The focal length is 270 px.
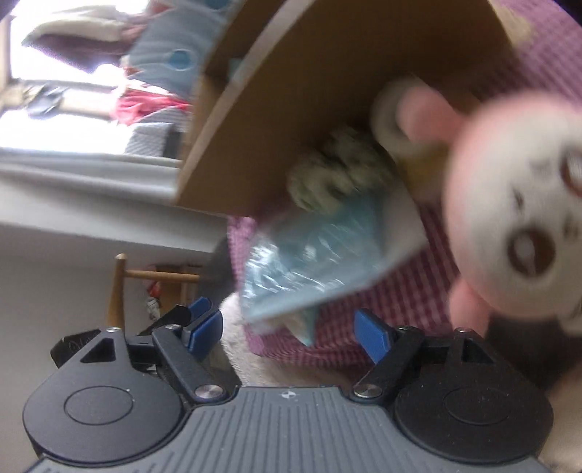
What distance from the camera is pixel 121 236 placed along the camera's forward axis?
101.7 cm

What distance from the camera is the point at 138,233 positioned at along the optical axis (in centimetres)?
106.2

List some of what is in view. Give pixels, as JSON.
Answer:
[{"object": "white-and-pink plush toy", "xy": [517, 226]}]

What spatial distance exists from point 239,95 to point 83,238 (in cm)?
115.0

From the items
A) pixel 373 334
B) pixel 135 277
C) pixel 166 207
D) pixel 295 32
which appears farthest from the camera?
pixel 166 207

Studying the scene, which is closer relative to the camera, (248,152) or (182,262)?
(248,152)

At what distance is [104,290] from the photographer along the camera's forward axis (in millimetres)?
1269

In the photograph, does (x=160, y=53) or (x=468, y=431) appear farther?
(x=160, y=53)

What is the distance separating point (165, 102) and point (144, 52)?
47.5cm

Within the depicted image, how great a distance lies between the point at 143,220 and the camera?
42.62 inches

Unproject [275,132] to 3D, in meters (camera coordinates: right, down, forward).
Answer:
(-0.012, -0.096, 0.213)

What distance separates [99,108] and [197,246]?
1.72 m

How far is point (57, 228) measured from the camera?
84.2 cm

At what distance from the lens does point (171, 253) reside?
3.904ft

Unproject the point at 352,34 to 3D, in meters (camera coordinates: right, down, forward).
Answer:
(0.037, -0.129, 0.124)

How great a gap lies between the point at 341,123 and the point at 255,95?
0.08 m

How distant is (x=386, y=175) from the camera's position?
0.19 metres

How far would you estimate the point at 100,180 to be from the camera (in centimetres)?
94.1
